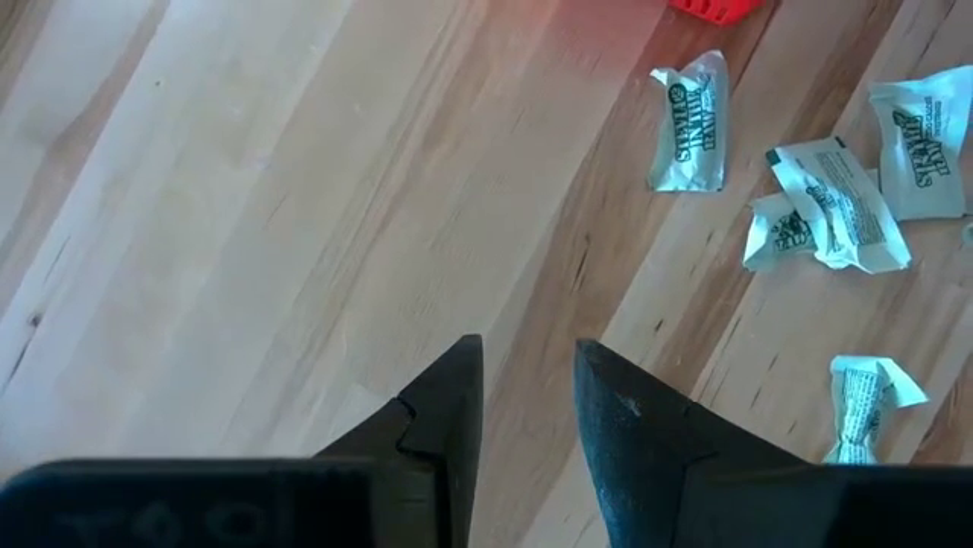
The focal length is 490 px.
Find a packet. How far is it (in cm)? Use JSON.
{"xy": [690, 149], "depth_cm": 21.2}
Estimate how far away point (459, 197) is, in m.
0.228
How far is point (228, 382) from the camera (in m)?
0.234
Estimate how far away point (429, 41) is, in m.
0.234
